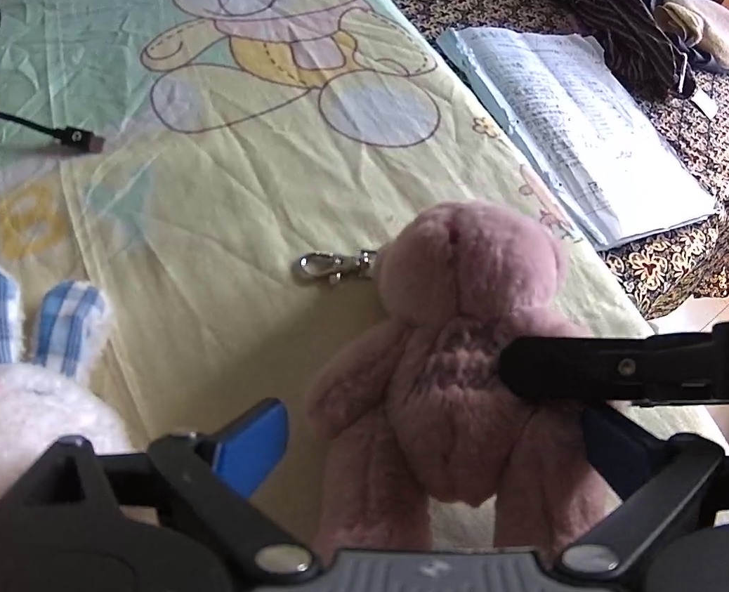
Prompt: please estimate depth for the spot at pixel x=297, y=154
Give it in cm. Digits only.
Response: 24.5

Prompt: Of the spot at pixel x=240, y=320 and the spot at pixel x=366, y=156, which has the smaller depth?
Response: spot at pixel x=240, y=320

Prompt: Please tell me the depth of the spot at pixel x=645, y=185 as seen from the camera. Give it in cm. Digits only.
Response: 44.8

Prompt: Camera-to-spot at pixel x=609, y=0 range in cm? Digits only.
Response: 56.3

